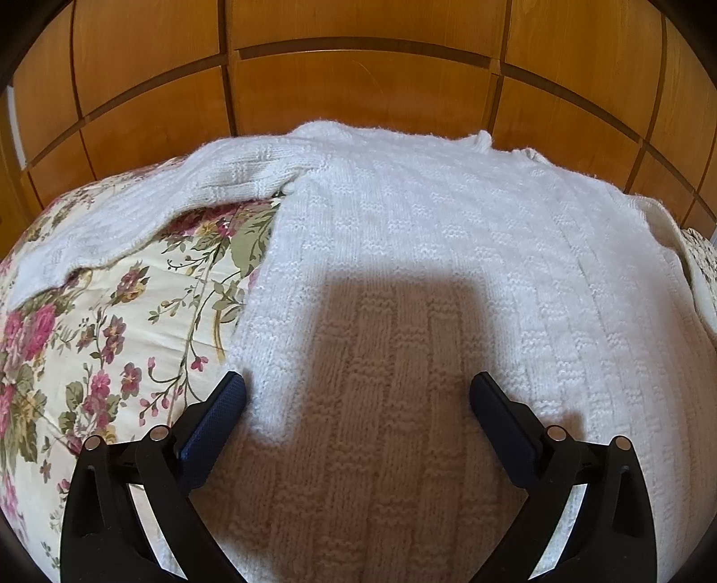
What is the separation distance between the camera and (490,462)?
8.4cm

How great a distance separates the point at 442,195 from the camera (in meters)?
0.181

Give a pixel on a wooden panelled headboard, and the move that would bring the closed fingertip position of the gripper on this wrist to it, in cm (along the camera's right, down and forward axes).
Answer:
[359, 81], offset (0.0, -34.0, 16.6)

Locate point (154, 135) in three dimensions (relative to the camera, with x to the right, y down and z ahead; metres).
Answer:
(-0.366, -0.293, 0.322)

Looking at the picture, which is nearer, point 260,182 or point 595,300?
point 595,300

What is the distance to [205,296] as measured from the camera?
0.469ft

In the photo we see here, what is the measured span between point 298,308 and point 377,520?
9.7 cm

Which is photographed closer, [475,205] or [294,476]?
[294,476]

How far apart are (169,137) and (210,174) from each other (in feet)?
1.121

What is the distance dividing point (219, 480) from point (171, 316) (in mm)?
96

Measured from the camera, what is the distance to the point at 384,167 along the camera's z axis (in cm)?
19.4

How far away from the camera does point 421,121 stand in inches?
13.34

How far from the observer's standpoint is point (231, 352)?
0.115 metres

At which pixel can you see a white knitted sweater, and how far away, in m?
(426, 251), 0.149 m

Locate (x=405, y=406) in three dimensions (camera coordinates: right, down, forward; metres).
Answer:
(0.018, 0.041, 0.101)

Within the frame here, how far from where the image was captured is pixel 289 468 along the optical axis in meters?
0.085

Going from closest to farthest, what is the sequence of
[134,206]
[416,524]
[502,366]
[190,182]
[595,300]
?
[416,524] → [502,366] → [595,300] → [190,182] → [134,206]

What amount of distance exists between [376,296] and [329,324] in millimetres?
26

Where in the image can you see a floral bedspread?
[112,323]

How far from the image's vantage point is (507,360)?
0.105 metres
